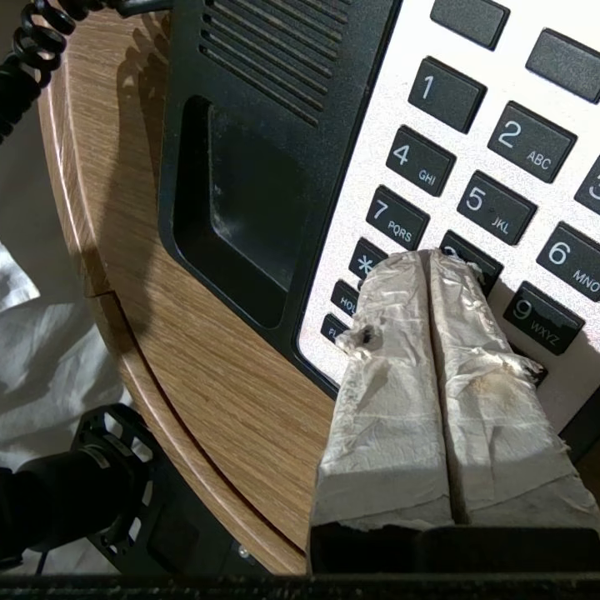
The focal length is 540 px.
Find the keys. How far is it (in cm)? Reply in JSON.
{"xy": [532, 142], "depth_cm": 10.0}
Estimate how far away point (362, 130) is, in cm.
12.1
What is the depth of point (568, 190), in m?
0.100
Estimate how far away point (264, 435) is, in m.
0.225
